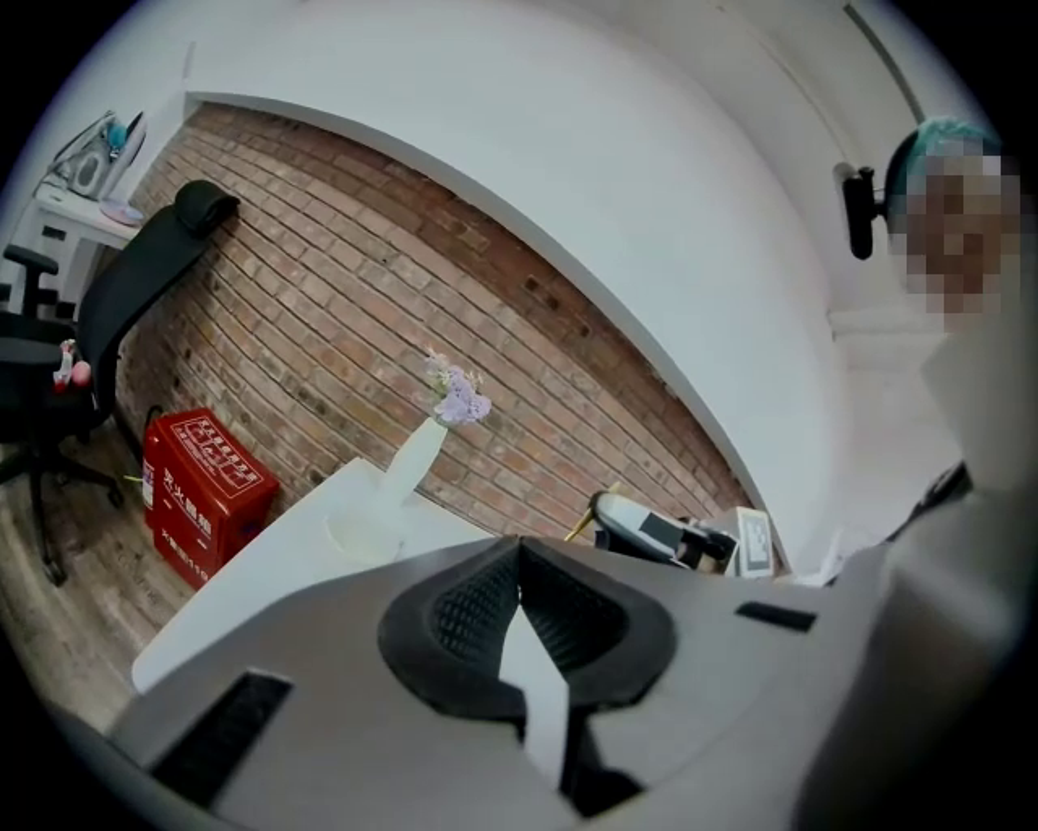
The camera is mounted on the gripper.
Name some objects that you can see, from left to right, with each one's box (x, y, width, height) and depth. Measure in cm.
1. purple flower: [427, 349, 64, 78], 44.2 cm
2. white device: [590, 492, 148, 76], 17.9 cm

